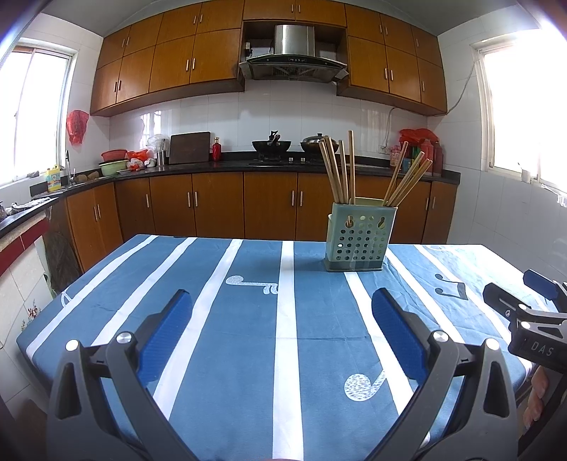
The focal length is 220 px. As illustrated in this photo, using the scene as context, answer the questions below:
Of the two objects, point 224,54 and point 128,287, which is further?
point 224,54

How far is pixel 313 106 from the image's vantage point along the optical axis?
1.821 meters

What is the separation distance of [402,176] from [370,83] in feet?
2.776

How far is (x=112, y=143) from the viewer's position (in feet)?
5.864

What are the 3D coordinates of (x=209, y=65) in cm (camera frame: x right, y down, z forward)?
(-59.7, -135.2, 131.1)

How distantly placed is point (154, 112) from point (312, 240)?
6.706 ft

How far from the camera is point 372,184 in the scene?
5.015ft

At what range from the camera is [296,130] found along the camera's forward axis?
1.897 metres

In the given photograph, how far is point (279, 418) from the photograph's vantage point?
156 millimetres

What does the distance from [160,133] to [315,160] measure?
1587 millimetres

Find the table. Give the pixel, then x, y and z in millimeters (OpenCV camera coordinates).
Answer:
[248,319], at (-50, 129, 298)

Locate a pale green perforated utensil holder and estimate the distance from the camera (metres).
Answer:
(359, 238), 0.412 metres

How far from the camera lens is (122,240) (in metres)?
1.566

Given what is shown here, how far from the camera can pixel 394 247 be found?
55.2 centimetres

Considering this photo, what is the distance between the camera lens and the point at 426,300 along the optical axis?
0.328 meters

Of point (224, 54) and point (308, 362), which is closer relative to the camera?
point (308, 362)

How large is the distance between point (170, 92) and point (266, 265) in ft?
6.275

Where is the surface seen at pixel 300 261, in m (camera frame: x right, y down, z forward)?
(0.039, 0.066, 0.475)

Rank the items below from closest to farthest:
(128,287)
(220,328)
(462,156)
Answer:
(220,328) < (128,287) < (462,156)
